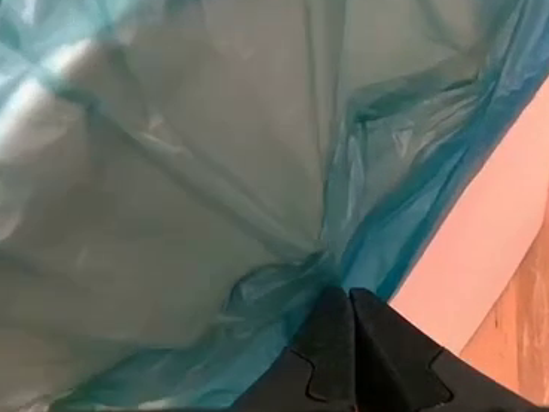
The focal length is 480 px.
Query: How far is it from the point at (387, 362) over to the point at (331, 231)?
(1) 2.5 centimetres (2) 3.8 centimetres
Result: 2
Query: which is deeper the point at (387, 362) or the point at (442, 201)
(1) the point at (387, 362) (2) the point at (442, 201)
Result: 2
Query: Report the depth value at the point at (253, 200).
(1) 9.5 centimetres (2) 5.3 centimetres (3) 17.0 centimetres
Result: 1
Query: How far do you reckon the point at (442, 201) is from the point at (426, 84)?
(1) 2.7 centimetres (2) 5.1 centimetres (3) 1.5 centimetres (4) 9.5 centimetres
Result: 1
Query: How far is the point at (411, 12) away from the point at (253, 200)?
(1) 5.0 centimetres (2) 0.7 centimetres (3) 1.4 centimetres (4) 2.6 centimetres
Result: 1
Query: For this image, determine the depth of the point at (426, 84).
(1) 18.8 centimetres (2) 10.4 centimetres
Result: 2
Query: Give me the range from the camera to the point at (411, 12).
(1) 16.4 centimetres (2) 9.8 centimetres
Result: 2
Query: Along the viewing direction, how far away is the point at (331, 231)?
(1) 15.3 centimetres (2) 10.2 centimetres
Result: 2
